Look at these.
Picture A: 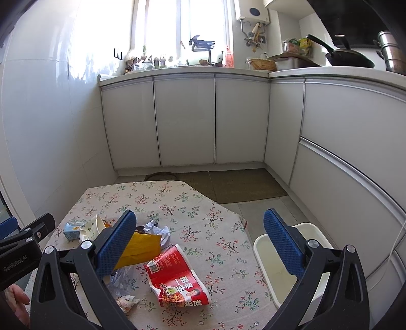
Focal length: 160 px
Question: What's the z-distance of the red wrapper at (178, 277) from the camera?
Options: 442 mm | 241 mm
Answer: 241 mm

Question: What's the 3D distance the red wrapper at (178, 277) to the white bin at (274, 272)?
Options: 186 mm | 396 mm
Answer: 396 mm

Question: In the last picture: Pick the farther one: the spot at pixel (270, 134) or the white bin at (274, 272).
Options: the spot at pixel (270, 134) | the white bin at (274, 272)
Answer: the spot at pixel (270, 134)

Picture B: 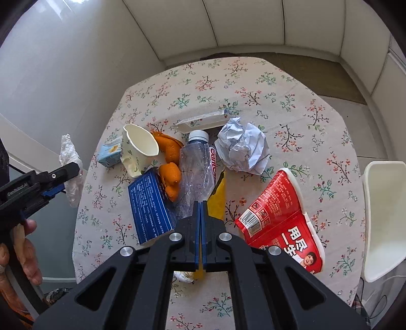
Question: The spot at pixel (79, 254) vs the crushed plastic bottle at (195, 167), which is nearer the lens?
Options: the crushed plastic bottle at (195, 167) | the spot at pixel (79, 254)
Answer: the crushed plastic bottle at (195, 167)

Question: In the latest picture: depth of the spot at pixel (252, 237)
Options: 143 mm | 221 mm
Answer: 143 mm

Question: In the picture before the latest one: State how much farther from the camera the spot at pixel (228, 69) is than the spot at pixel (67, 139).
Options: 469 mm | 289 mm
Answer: 289 mm

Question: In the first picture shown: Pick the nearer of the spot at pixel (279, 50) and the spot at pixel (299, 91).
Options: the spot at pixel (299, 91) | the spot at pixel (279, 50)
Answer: the spot at pixel (299, 91)

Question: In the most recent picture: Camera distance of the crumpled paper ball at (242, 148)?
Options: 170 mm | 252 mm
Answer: 170 mm

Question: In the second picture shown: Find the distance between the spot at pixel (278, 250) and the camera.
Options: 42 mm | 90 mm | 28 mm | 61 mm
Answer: 61 mm

